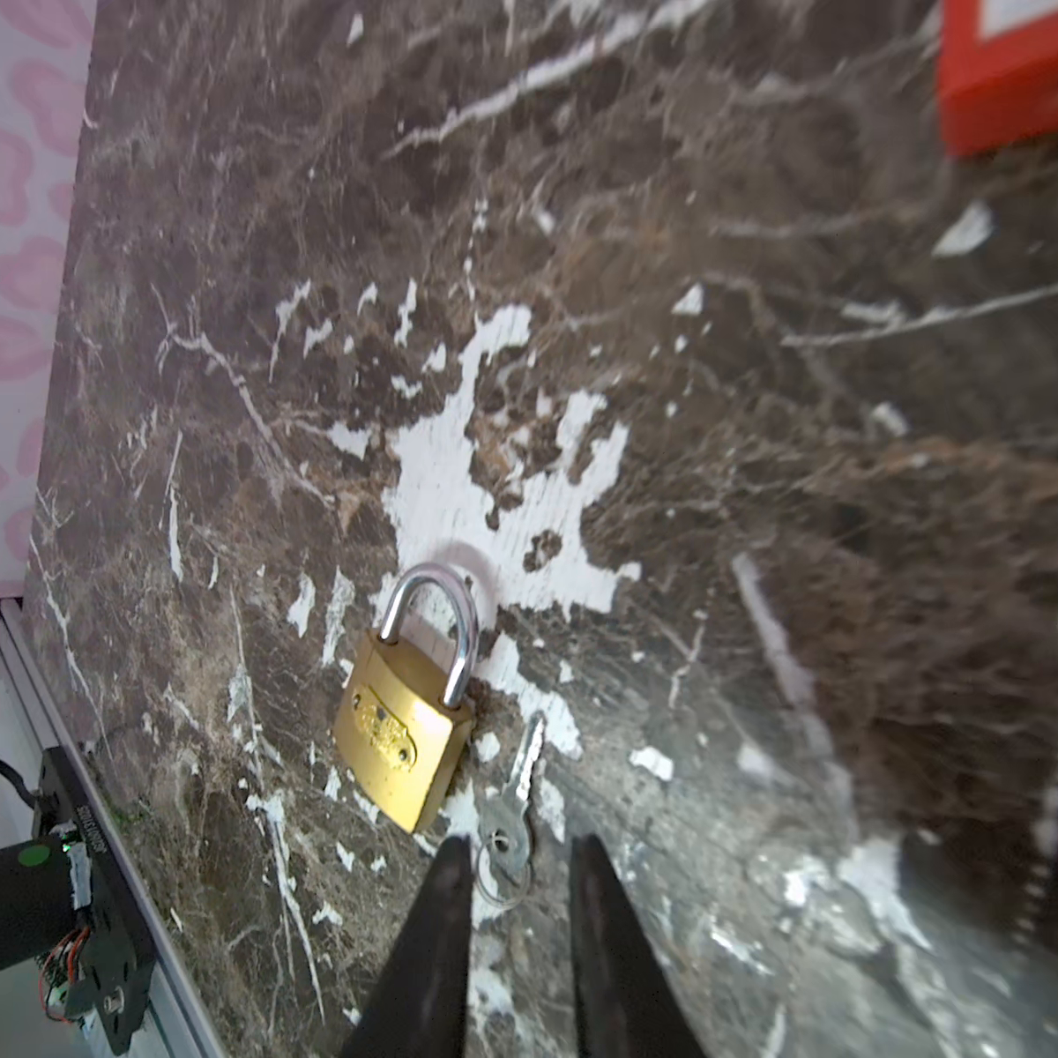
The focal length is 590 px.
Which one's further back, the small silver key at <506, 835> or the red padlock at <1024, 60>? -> the small silver key
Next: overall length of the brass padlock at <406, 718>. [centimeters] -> about 7.2 cm
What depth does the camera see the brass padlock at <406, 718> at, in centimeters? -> about 17.6 cm
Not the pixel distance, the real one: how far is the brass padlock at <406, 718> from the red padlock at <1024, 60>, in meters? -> about 0.182 m
